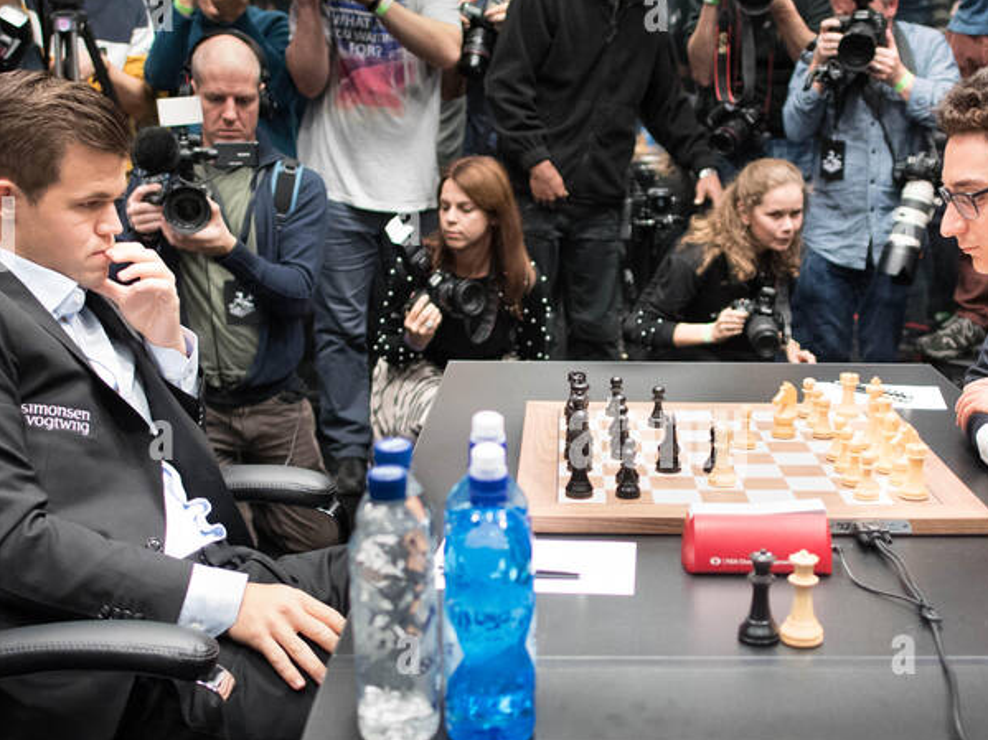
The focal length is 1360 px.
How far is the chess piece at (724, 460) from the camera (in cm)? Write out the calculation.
Edges: (723, 423), (722, 490)
Physical size ≈ 10.6 cm
Size in pixels = √((723 − 722)² + (490 − 423)²) = 67 px
Distance from the camera = focal length × physical size / size in pixels = 1360 × 10.6 / 67 = 215.2 cm
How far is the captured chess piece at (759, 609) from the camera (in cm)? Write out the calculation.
Edges: (758, 550), (758, 648)
Physical size ≈ 11.1 cm
Size in pixels = 648 − 550 = 98 px
Distance from the camera = focal length × physical size / size in pixels = 1360 × 11.1 / 98 = 154.0 cm
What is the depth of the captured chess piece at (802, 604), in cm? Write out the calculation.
Edges: (801, 550), (801, 649)
Physical size ≈ 11.2 cm
Size in pixels = 649 − 550 = 99 px
Distance from the camera = focal length × physical size / size in pixels = 1360 × 11.2 / 99 = 153.9 cm
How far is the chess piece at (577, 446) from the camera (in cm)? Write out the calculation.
Edges: (578, 404), (579, 500)
Physical size ≈ 13.9 cm
Size in pixels = √((579 − 578)² + (500 − 404)²) = 96 px
Distance from the camera = focal length × physical size / size in pixels = 1360 × 13.9 / 96 = 196.9 cm
